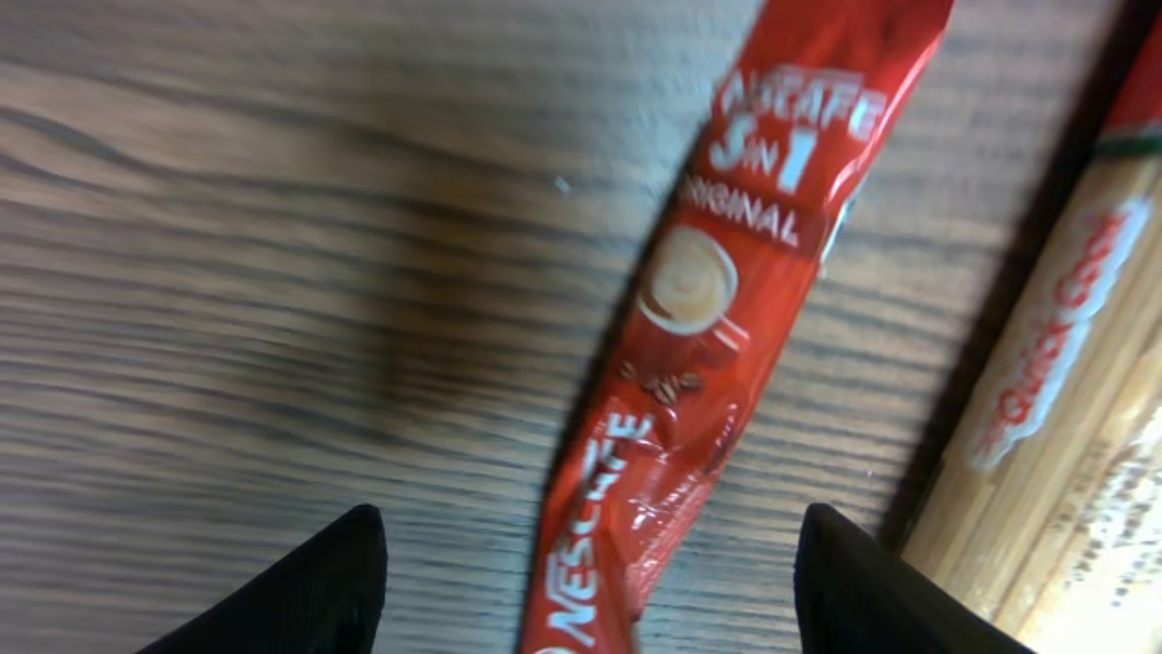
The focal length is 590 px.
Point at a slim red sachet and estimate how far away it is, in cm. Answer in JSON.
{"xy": [837, 53], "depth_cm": 9.0}
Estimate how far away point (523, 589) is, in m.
0.123
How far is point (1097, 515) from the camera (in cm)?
9.4
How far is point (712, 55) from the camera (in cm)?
10.2
